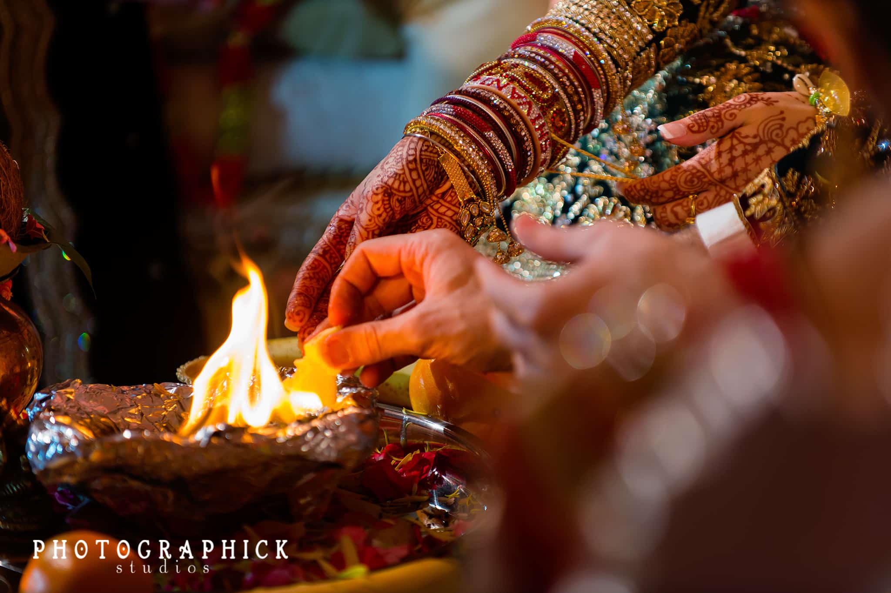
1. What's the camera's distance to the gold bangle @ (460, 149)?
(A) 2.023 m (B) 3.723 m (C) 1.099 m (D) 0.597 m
(D)
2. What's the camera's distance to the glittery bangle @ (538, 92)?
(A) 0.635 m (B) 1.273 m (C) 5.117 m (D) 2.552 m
(A)
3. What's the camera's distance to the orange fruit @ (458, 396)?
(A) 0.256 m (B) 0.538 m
(B)
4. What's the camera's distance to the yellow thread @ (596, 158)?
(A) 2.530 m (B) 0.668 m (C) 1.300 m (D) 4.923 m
(B)
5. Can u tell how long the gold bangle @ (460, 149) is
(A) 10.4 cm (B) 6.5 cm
(B)
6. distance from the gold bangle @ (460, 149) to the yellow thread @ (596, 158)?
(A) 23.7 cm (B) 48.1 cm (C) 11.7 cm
(C)
